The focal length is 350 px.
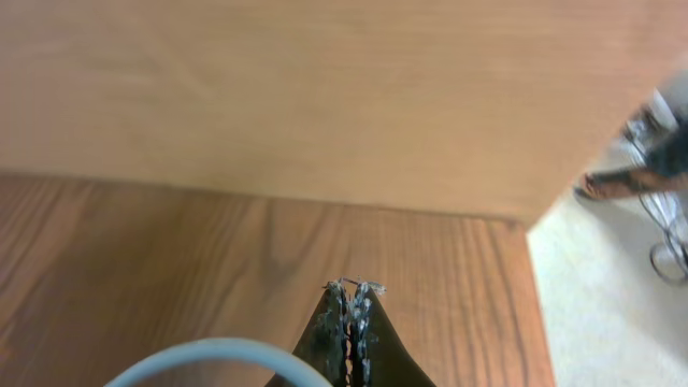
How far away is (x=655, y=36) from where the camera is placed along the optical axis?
18.8 cm

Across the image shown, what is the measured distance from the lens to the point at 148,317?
0.31 m

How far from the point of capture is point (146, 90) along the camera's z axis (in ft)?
0.89

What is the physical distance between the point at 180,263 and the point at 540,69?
1.108 feet

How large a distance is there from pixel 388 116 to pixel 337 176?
93 millimetres

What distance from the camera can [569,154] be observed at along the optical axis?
0.882 ft

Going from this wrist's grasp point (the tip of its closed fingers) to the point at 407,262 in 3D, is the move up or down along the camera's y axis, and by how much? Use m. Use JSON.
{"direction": "down", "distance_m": 0.034}

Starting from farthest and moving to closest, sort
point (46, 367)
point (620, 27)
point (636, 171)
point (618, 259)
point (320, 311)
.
point (636, 171) > point (618, 259) > point (46, 367) > point (620, 27) > point (320, 311)

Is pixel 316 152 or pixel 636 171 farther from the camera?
pixel 636 171

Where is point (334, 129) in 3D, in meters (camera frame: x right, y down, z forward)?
(-0.005, -0.050, 0.280)

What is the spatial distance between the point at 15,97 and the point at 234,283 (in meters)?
0.25

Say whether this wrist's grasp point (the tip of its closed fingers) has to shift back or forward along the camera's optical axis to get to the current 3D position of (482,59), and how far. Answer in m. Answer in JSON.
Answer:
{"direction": "forward", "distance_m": 0.117}

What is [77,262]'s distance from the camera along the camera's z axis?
1.114 feet

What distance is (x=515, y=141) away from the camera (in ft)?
0.87

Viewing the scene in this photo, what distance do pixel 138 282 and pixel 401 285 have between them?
24.7 cm

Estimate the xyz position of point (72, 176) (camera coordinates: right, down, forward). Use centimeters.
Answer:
(-31.0, -1.7, 40.0)

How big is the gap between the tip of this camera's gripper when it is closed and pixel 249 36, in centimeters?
19.0

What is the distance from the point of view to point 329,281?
326 millimetres

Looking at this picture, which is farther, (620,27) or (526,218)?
(526,218)

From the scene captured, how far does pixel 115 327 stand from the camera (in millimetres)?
304

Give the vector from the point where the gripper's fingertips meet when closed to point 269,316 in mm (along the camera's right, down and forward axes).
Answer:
(-63, 76, 213)

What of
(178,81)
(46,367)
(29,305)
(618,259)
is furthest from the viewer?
(618,259)

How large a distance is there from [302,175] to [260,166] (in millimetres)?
41

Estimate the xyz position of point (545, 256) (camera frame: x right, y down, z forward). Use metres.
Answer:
(0.729, 0.230, 1.233)

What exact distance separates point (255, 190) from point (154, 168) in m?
0.11

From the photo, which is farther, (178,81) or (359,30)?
(178,81)

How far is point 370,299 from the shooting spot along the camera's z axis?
8.7 cm
